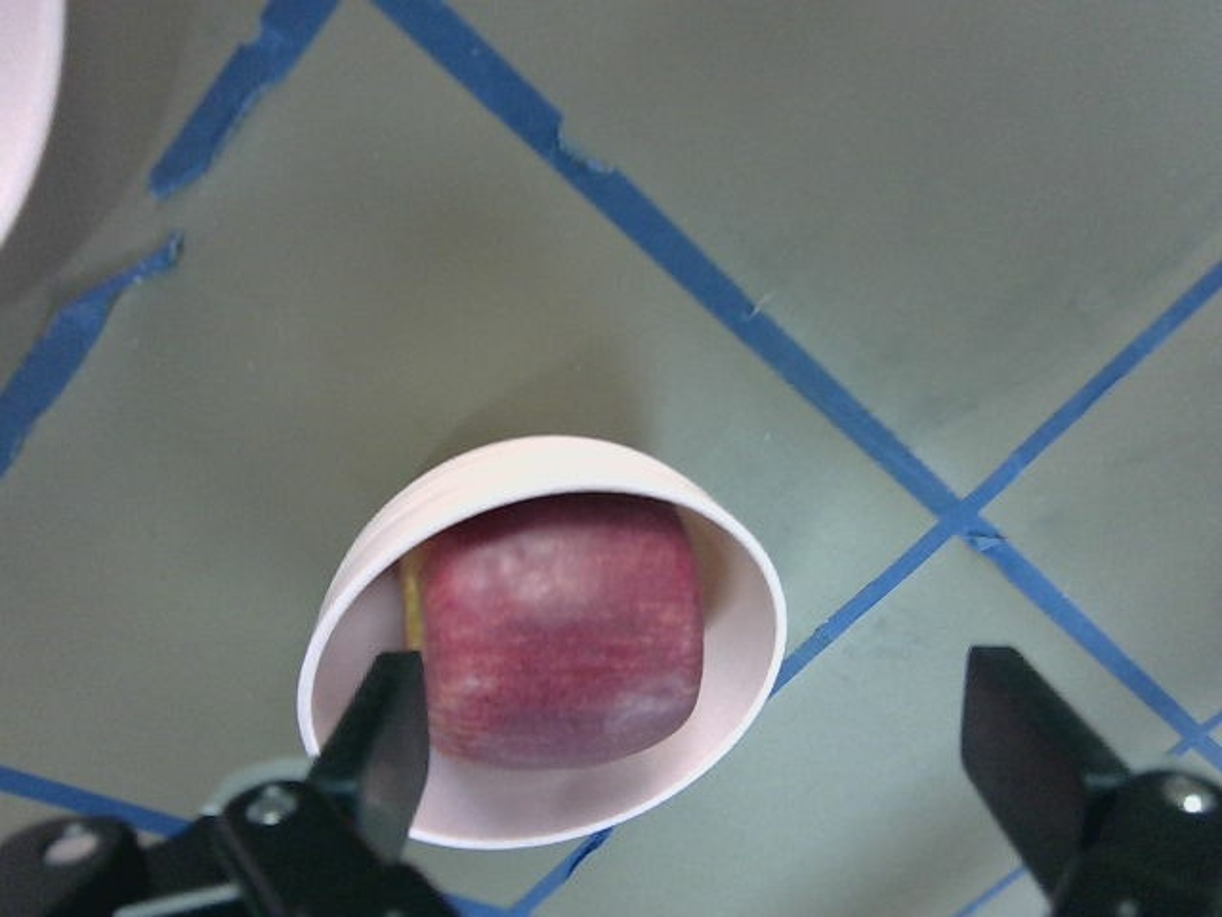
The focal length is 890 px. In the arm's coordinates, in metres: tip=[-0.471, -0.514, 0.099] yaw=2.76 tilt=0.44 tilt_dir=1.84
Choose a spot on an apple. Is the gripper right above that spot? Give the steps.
Apple: at (558, 621)
Where the gripper would land: (620, 518)
Gap right in the picture ≈ -0.019 m
Gap up in the picture ≈ -0.013 m
Picture right, in the arm's axes = (cos(yaw), sin(yaw)) = (cos(2.76), sin(2.76)) = (-0.928, 0.372)
Picture up, in the arm's axes = (-sin(yaw), cos(yaw)) = (-0.372, -0.928)
Move = gap right * picture right + gap up * picture up = -0.019 * (-0.928, 0.372) + (-0.013) * (-0.372, -0.928) = (0.022, 0.005) m
Target = tip + move = (-0.471, -0.514) + (0.022, 0.005) = (-0.449, -0.509) m
Distance to move = sqrt(0.022^2 + 0.005^2) = 0.023 m
Lined up (within 0.02 m)? 0.023 >= 0.02, so no
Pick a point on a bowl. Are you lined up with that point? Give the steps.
Bowl: at (478, 807)
Where the gripper would land: (620, 518)
Gap right in the picture ≈ -0.041 m
Gap up in the picture ≈ -0.090 m
Picture right, in the arm's axes = (cos(yaw), sin(yaw)) = (cos(2.76), sin(2.76)) = (-0.928, 0.372)
Picture up, in the arm's axes = (-sin(yaw), cos(yaw)) = (-0.372, -0.928)
Move = gap right * picture right + gap up * picture up = -0.041 * (-0.928, 0.372) + (-0.090) * (-0.372, -0.928) = (0.072, 0.068) m
Target = tip + move = (-0.471, -0.514) + (0.072, 0.068) = (-0.399, -0.446) m
Distance to move = sqrt(0.072^2 + 0.068^2) = 0.099 m
Lined up (within 0.02 m)? 0.099 >= 0.02, so no
